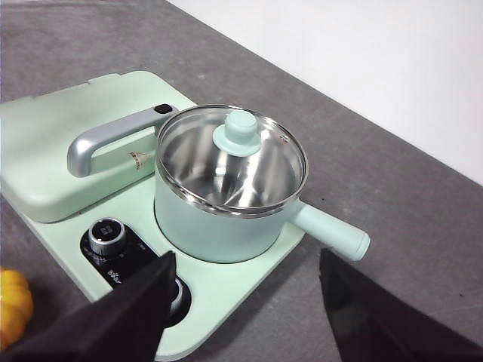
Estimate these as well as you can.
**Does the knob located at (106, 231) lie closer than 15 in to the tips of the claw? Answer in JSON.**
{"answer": true}

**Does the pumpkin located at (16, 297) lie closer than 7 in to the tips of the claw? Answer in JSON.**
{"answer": false}

